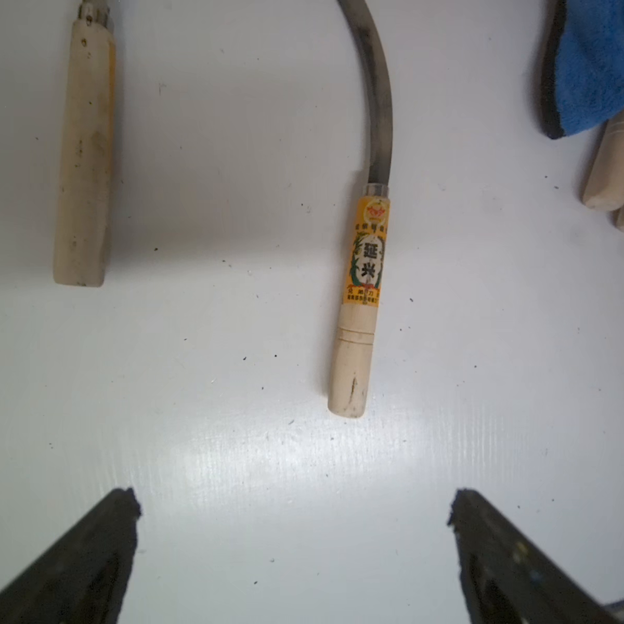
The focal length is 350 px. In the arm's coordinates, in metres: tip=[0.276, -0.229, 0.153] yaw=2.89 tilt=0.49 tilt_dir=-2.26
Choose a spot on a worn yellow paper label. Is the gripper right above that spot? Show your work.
Worn yellow paper label: at (364, 278)
Spot straight below the gripper: (251, 388)
Gap right in the image ≈ 0.067 m
Gap up in the image ≈ 0.065 m
Image right, in the arm's axes = (cos(yaw), sin(yaw)) = (cos(2.89), sin(2.89)) = (-0.969, 0.249)
Image up, in the arm's axes = (-sin(yaw), cos(yaw)) = (-0.249, -0.969)
Move = gap right × image right + gap up × image up = 0.067 × (-0.969, 0.249) + 0.065 × (-0.249, -0.969) = (-0.081, -0.046) m
New position = tip + move = (0.276, -0.229) + (-0.081, -0.046) = (0.195, -0.275) m
Distance to move = √((-0.081)² + (-0.046)²) = 0.093 m
Lined up (within 0.02 m)? 0.093 ≥ 0.02, so no
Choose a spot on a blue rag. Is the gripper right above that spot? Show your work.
Blue rag: at (610, 42)
Spot straight below the gripper: (251, 388)
Gap right in the image ≈ 0.217 m
Gap up in the image ≈ 0.199 m
Image right, in the arm's axes = (cos(yaw), sin(yaw)) = (cos(2.89), sin(2.89)) = (-0.969, 0.249)
Image up, in the arm's axes = (-sin(yaw), cos(yaw)) = (-0.249, -0.969)
Move = gap right × image right + gap up × image up = 0.217 × (-0.969, 0.249) + 0.199 × (-0.249, -0.969) = (-0.260, -0.139) m
New position = tip + move = (0.276, -0.229) + (-0.260, -0.139) = (0.016, -0.368) m
Distance to move = √((-0.260)² + (-0.139)²) = 0.295 m
Lined up (within 0.02 m)? 0.295 ≥ 0.02, so no
